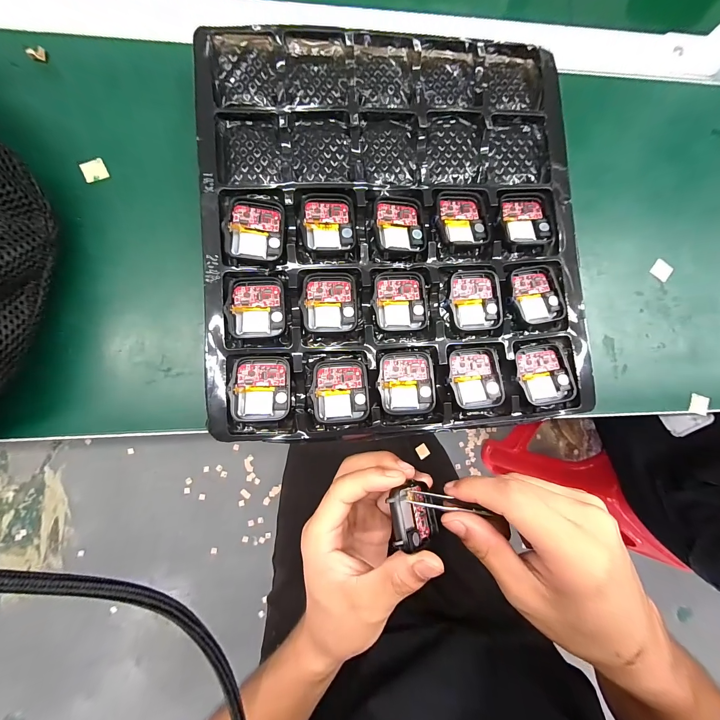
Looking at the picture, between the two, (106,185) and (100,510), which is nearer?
(106,185)

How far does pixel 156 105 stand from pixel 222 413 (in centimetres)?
25.0

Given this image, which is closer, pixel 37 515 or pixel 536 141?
pixel 536 141

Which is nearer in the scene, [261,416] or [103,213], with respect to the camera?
[261,416]

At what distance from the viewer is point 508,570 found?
0.594 ft

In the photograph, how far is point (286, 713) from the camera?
22.3cm

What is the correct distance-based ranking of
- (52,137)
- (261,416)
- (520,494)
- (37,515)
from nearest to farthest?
(520,494)
(261,416)
(52,137)
(37,515)

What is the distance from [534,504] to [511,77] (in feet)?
1.010

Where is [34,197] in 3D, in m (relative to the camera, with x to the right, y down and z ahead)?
(-0.204, -0.102, 0.191)

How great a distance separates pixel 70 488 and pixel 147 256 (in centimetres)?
94.0

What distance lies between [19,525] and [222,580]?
21.01 inches

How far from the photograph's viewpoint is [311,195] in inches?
8.40

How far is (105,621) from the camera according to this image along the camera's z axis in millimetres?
803

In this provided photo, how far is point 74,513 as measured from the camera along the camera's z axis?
2.640 feet

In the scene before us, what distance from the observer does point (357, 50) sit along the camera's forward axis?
0.226 m

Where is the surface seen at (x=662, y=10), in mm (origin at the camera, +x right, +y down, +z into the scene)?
(722, -836, 727)

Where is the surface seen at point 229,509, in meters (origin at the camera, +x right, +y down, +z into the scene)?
(-0.366, 0.419, 0.855)

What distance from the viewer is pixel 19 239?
7.22 inches

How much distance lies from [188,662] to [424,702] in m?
0.905

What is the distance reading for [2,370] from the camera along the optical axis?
7.21 inches

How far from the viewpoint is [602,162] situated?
0.265 meters

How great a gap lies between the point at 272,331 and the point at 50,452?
1.006 meters

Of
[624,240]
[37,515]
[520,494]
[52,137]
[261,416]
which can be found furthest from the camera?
[37,515]
